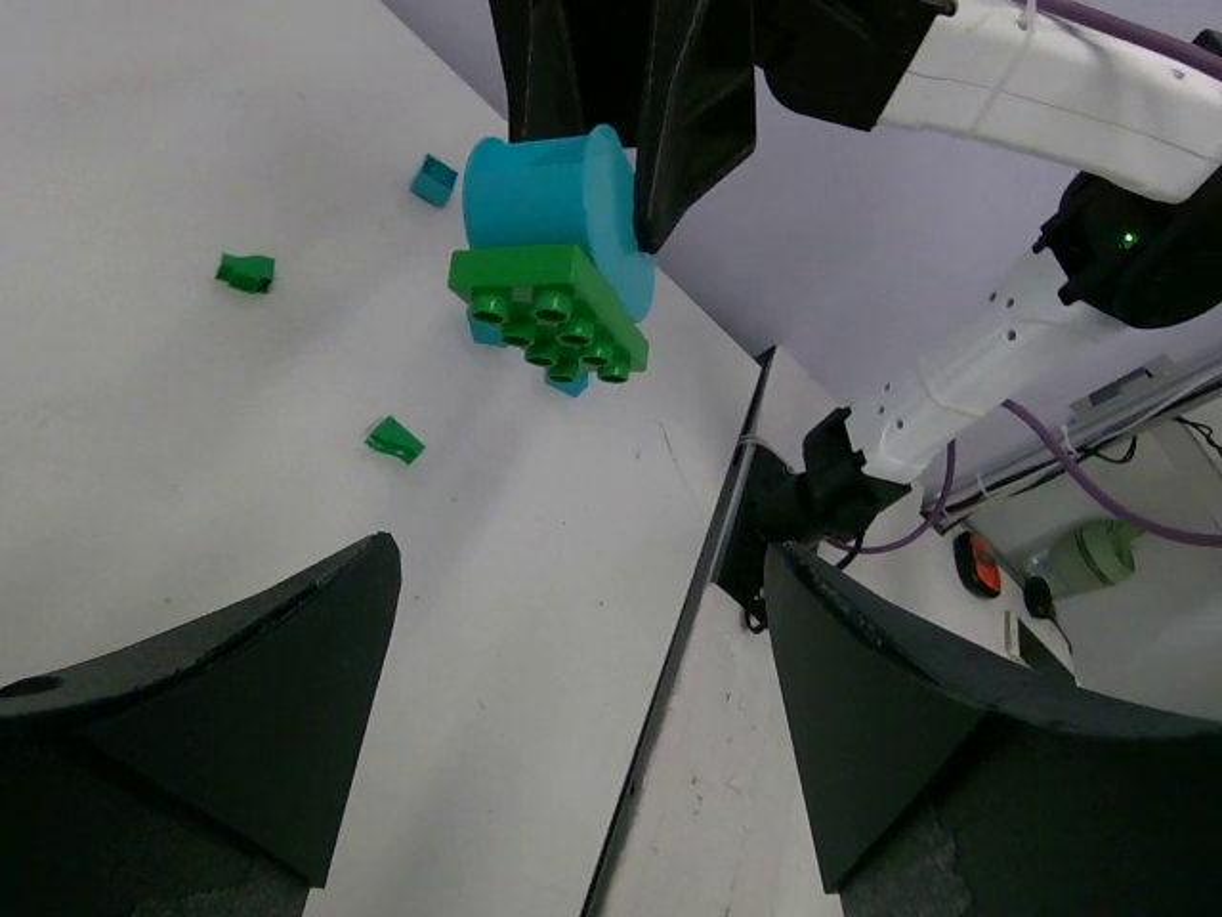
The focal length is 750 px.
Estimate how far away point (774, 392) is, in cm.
83.8
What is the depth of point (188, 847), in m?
0.078
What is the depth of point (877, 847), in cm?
8.9
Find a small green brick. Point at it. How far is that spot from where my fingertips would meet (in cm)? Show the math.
Where the fingertips would meet: at (578, 552), depth ≈ 14.9 cm
Small green brick: at (388, 438), depth ≈ 48.1 cm
Ahead = object depth − fingertip depth = 48.1 − 14.9 = 33.2 cm
Right of the fingertips ≈ -13.6 cm
Down from the fingertips ≈ -3.4 cm
Straight-line distance = √(ahead² + right² + down²) = √(33.2² + (-13.6)² + (-3.4)²) = 36.0 cm
